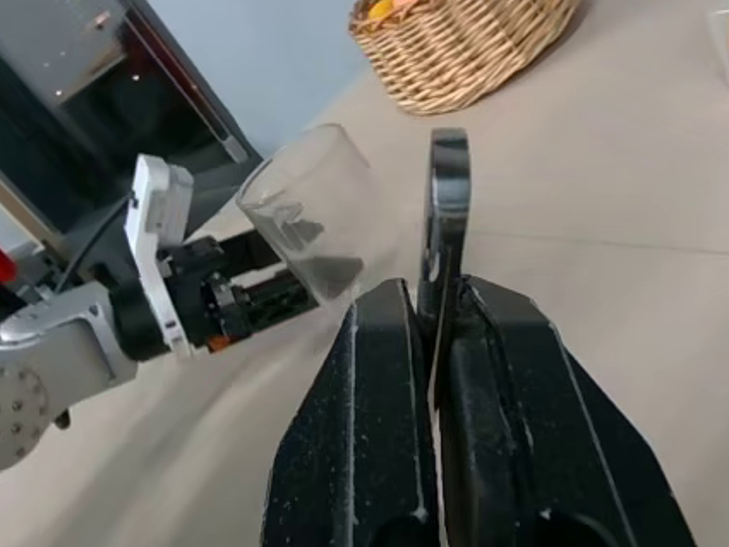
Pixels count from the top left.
Which has the lower depth value, point column 441, row 36 or point column 230, row 463?
A: point column 441, row 36
B: point column 230, row 463
Answer: B
Which has the lower depth value, point column 371, row 36 or point column 36, row 535?
A: point column 371, row 36
B: point column 36, row 535
Answer: B
So how far away from us is point column 280, row 162 in this picture?
A: 78.5 centimeters
B: 36.8 centimeters
C: 8.1 centimeters
D: 17.2 centimeters
Answer: B
I want to know how far point column 338, row 283 is from the camera.
A: 37.3 centimeters
B: 23.5 centimeters
Answer: A
